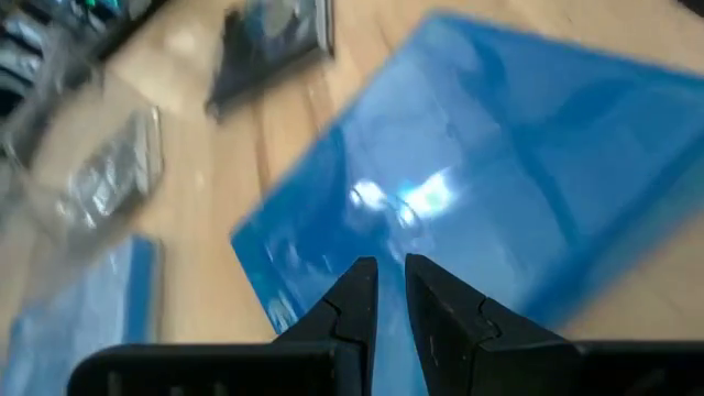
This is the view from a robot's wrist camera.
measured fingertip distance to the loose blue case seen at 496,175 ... 0.06 metres
